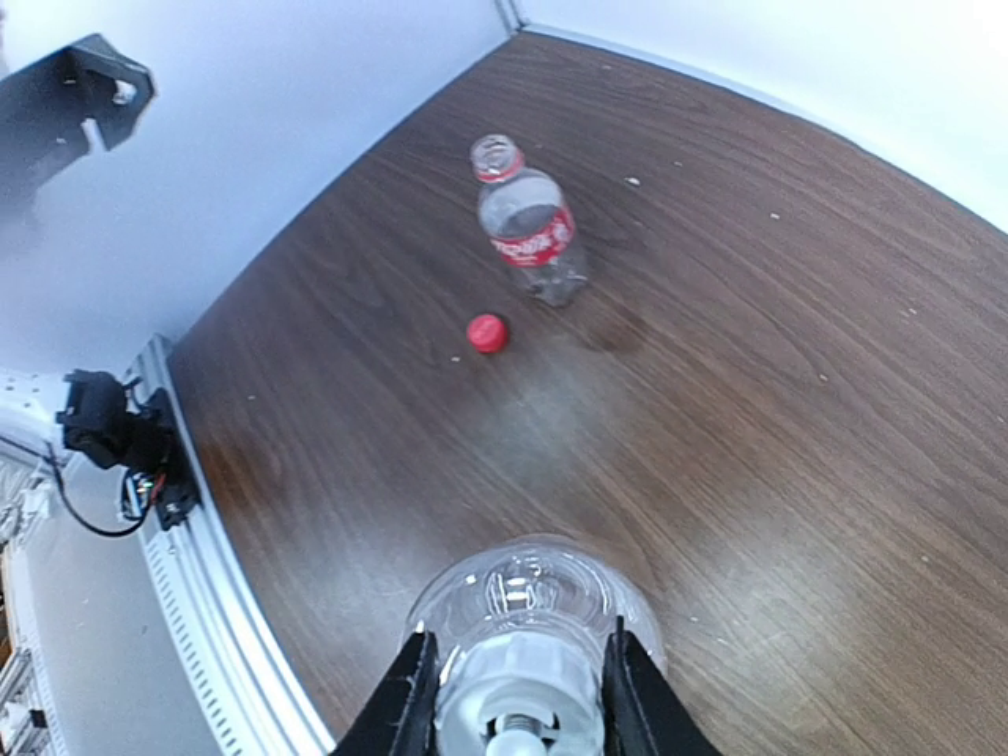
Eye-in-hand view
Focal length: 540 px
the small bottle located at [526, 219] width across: 0.06 m
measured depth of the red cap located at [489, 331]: 0.44 m
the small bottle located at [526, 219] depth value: 0.35 m
